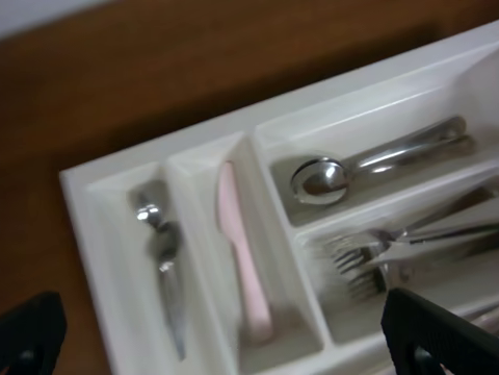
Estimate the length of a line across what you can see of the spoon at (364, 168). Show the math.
Real span: about 18.5 cm
Endpoints: (292, 190), (468, 137)
Span in pixels = sqrt((468 - 292)^2 + (190 - 137)^2) = 184 px
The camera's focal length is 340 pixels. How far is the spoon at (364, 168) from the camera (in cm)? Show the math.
Depth = focal length * real span / span in pixels = 340 * 18.5 / 184 = 34.2 cm
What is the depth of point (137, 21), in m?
0.384
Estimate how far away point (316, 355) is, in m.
0.275
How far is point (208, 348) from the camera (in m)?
0.325
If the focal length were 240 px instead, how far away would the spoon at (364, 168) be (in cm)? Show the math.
Depth = focal length * real span / span in pixels = 240 * 18.5 / 184 = 24.1 cm
